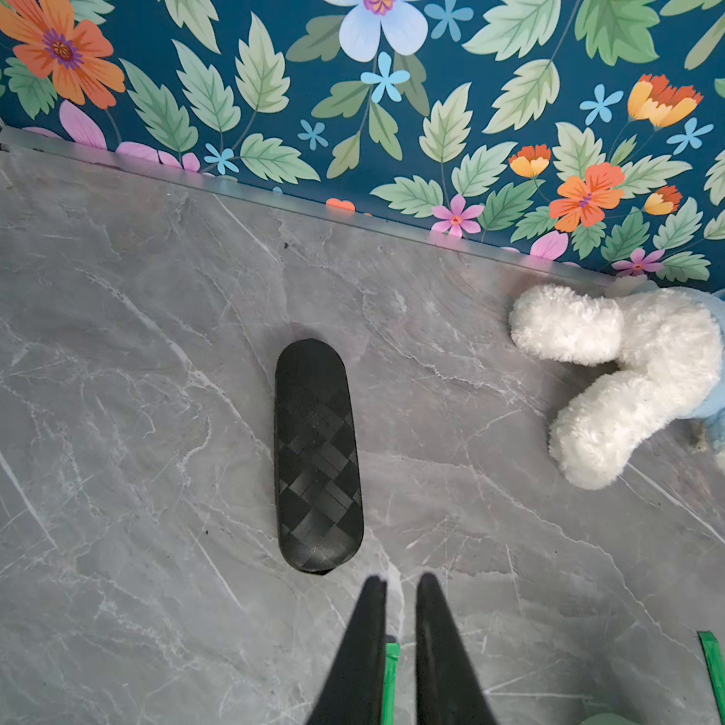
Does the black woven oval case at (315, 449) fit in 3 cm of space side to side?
No
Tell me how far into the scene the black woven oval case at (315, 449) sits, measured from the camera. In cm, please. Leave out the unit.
29.3
